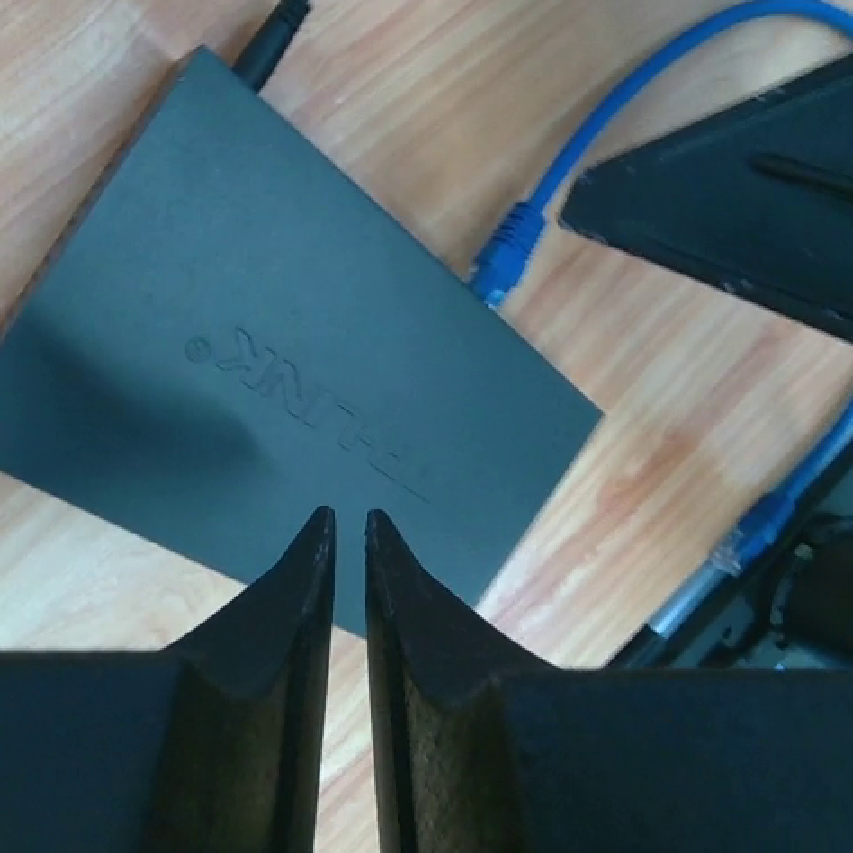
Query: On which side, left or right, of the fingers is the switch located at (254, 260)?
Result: Left.
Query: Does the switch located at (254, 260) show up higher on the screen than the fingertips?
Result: Yes.
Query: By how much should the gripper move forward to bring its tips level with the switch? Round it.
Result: 2 inches.
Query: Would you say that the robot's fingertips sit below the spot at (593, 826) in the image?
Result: No.
